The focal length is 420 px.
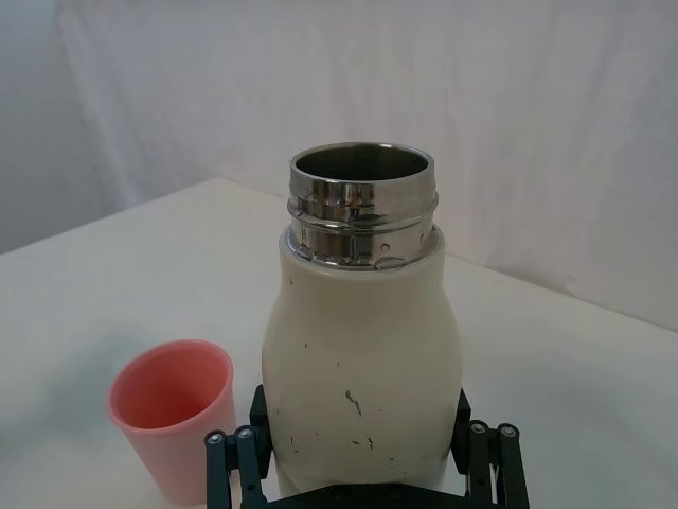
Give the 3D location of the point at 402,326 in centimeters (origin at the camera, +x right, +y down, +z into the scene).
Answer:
(1.6, 1.8, 11.6)

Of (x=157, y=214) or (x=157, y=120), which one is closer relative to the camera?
(x=157, y=214)

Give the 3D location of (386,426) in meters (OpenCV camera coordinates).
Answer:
(0.013, 0.049, 0.123)

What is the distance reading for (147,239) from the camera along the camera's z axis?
0.548 meters

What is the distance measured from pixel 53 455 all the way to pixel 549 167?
1.491ft

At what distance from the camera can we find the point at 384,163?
138 mm

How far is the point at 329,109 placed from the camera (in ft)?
1.626

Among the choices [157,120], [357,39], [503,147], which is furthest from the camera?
[157,120]

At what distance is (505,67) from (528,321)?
0.758 feet

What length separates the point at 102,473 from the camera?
272mm

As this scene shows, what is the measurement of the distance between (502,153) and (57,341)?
453mm

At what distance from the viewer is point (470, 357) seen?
0.356m

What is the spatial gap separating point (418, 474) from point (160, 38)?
702 mm

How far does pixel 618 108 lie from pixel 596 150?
0.035 meters

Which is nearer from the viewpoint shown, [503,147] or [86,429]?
[86,429]

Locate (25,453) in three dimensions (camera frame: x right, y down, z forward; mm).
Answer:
(-219, 133, 286)

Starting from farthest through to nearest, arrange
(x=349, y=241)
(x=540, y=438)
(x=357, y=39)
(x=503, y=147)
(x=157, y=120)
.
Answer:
(x=157, y=120), (x=357, y=39), (x=503, y=147), (x=540, y=438), (x=349, y=241)

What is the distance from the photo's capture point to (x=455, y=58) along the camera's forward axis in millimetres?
383

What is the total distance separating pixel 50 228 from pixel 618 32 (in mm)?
1018

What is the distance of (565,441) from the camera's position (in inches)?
11.27

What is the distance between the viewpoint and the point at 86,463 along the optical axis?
0.278 meters

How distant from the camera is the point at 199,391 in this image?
0.885 feet
